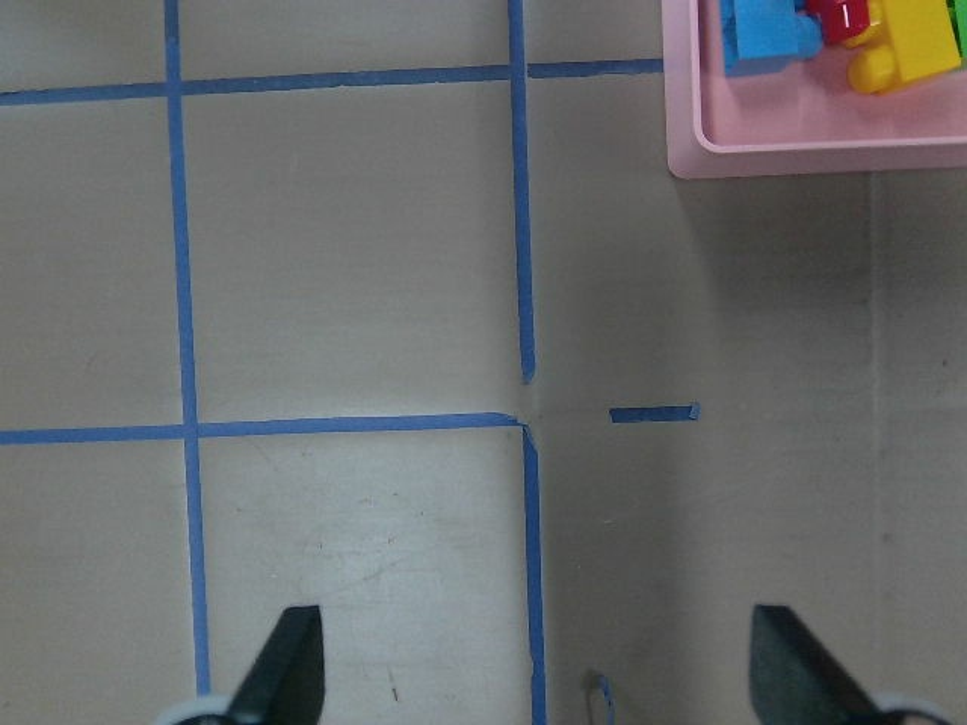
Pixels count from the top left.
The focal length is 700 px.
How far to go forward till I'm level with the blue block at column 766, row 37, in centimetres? 31.0
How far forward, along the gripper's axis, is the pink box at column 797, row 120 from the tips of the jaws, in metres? 0.340
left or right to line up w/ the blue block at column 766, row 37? right
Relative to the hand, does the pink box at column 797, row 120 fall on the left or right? right
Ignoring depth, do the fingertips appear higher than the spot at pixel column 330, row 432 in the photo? no
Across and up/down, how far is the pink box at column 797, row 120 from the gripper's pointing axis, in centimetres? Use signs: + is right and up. 19.5, 18.7
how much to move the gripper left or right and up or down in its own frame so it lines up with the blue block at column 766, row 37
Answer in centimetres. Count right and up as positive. 16.1, 23.1
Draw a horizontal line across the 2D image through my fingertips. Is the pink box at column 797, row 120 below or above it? above
